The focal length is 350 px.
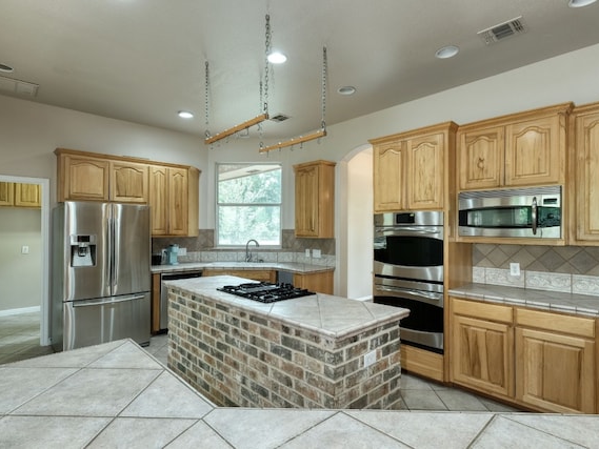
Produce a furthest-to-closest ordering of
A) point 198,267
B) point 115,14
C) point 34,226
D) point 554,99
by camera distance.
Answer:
1. point 34,226
2. point 198,267
3. point 554,99
4. point 115,14

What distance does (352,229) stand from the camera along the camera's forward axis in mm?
5694

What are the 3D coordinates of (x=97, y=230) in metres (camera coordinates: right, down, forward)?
(-2.29, 0.07, 3.93)

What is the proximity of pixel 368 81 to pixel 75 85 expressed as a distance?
2.99 m

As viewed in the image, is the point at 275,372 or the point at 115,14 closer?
the point at 275,372

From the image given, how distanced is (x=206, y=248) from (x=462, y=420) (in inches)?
199

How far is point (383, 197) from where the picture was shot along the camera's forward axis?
3.63 m

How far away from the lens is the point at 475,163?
3.11 meters

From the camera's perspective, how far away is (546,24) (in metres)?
2.47

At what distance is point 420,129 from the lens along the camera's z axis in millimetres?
3287

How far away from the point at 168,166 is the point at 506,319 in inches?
173

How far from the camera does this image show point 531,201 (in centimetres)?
276

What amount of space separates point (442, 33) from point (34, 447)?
10.2ft

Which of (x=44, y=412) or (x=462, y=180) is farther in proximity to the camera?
(x=462, y=180)

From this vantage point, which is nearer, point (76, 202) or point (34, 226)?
point (76, 202)

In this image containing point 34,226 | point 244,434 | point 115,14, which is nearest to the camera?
point 244,434

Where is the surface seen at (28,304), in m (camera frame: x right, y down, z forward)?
(-4.55, 1.34, 5.83)

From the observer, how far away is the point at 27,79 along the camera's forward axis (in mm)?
3410

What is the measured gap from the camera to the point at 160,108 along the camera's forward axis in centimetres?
426

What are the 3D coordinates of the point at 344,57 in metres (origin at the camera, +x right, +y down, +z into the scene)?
(0.39, -1.43, 2.96)

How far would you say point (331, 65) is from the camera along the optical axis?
3.11 meters

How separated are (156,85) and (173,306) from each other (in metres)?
2.25

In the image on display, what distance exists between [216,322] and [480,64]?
10.2 ft
